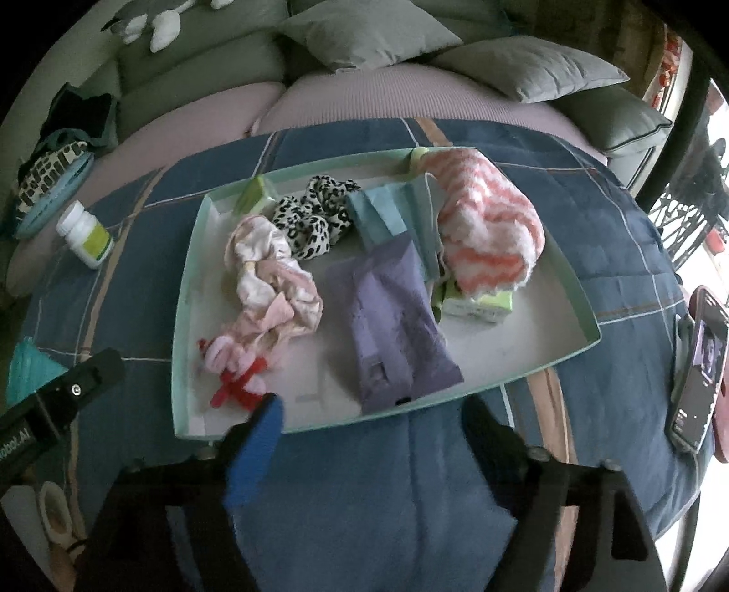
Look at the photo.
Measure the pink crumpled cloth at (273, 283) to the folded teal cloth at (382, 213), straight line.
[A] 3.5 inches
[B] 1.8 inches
[A]
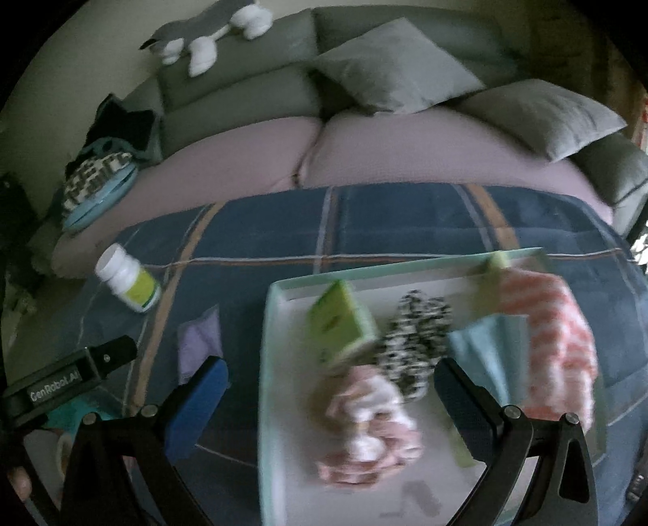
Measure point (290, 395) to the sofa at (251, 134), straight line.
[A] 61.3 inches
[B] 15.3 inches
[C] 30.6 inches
[C]
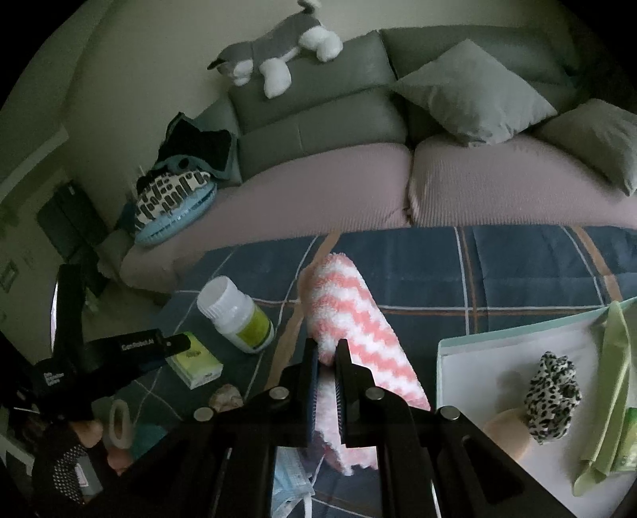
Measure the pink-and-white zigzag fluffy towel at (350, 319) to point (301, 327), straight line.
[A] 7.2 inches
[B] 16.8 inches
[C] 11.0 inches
[A]
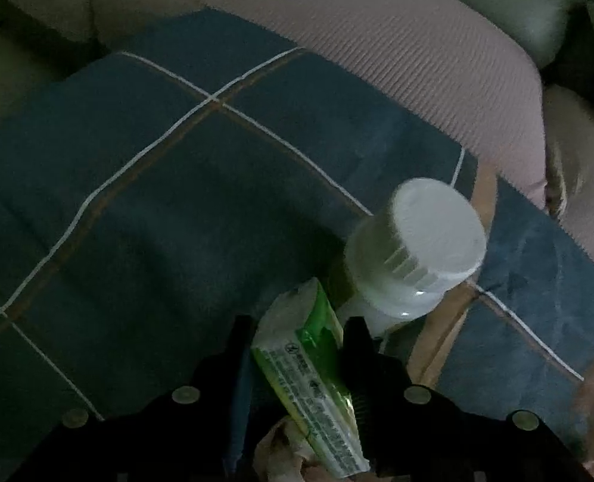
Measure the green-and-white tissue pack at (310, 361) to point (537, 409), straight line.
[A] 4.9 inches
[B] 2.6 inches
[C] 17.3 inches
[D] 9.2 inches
[D]
